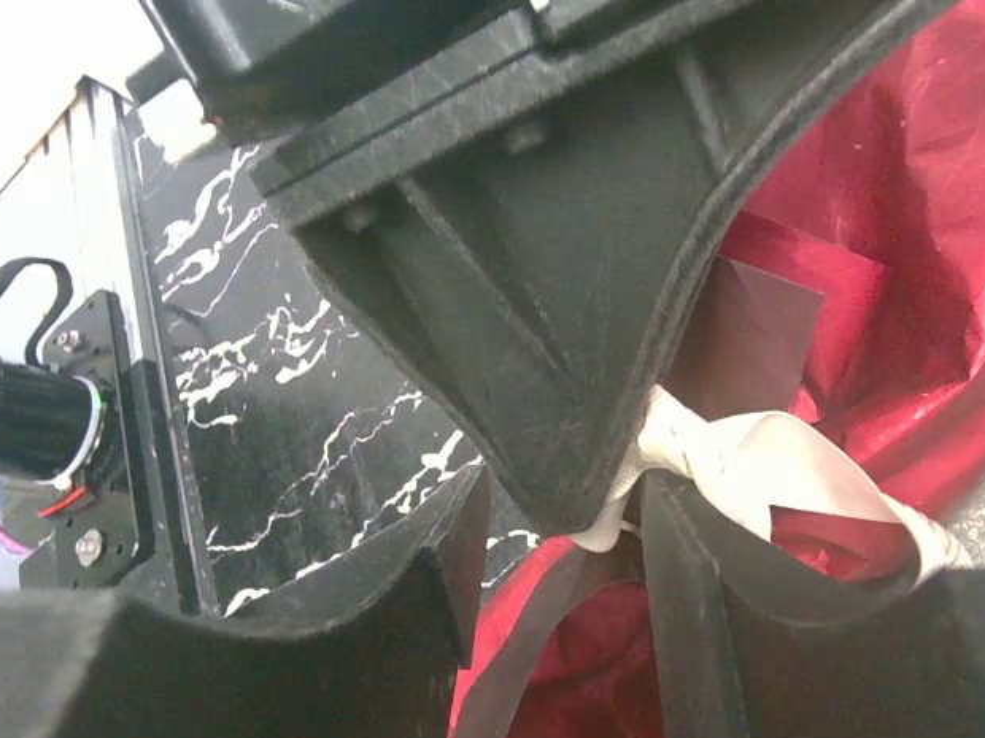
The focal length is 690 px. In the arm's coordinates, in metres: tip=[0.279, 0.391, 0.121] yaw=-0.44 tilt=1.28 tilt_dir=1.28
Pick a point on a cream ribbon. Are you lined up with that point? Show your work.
Cream ribbon: at (757, 459)
Going straight down, the gripper lands at: (536, 469)
Gap right in the image: about 0.046 m
Gap up in the image: about -0.004 m
Image right, in the arm's axes = (cos(yaw), sin(yaw)) = (cos(-0.44), sin(-0.44)) = (0.905, -0.426)
Image up, in the arm's axes = (-sin(yaw), cos(yaw)) = (0.426, 0.905)
Move = gap right * image right + gap up * image up = 0.046 * (0.905, -0.426) + (-0.004) * (0.426, 0.905) = (0.040, -0.023) m
Goal = tip + move = (0.279, 0.391) + (0.040, -0.023) = (0.319, 0.368) m
Distance to move = sqrt(0.040^2 + (-0.023)^2) = 0.046 m
Lined up (within 0.02 m)? 0.046 >= 0.02, so no
